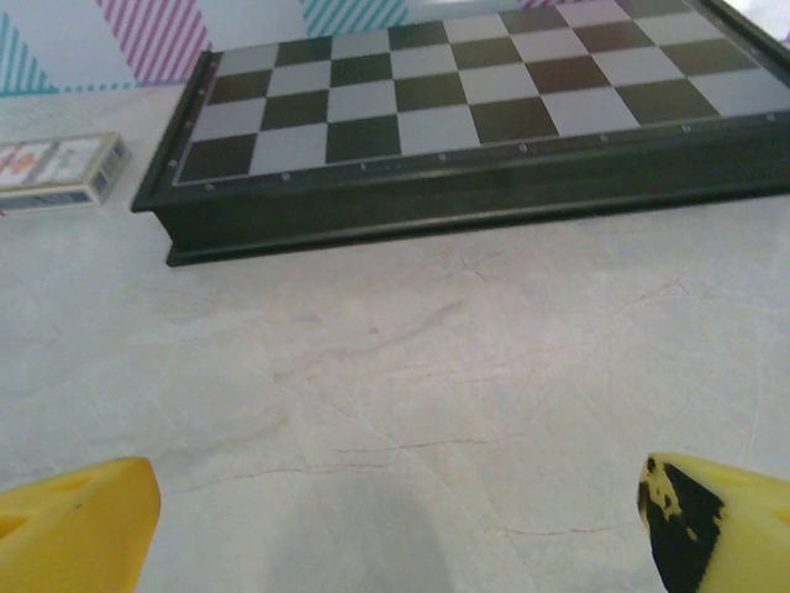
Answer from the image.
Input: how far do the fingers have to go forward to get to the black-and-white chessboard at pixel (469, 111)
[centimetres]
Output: 21.5 cm
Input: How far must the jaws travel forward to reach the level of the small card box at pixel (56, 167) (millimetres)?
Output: 256 mm
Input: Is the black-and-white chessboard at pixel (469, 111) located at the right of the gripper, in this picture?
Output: yes
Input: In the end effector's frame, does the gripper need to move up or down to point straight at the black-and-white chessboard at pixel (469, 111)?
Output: up
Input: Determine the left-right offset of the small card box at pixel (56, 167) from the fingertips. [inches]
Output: left: 8.8 in
